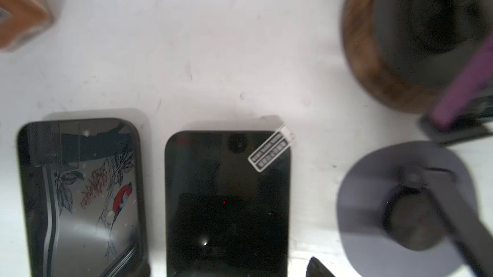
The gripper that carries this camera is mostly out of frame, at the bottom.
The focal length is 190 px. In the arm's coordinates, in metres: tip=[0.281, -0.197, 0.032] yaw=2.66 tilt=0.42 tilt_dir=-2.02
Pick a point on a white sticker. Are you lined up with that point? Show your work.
White sticker: pixel (277, 143)
Where the gripper would land: (224, 248)
Gap right in the image ~ 0.028 m
Gap up in the image ~ 0.058 m
Image right, in the arm's axes = (cos(yaw), sin(yaw)) = (cos(2.66), sin(2.66)) = (-0.886, 0.463)
Image up, in the arm's axes = (-sin(yaw), cos(yaw)) = (-0.463, -0.886)
Move = gap right * image right + gap up * image up = 0.028 * (-0.886, 0.463) + 0.058 * (-0.463, -0.886) = (-0.052, -0.038) m
New position = tip + move = (0.281, -0.197) + (-0.052, -0.038) = (0.229, -0.235) m
Length of the move = sqrt((-0.052)**2 + (-0.038)**2) = 0.064 m
Lined up (within 0.02 m)? 0.064 >= 0.02, so no
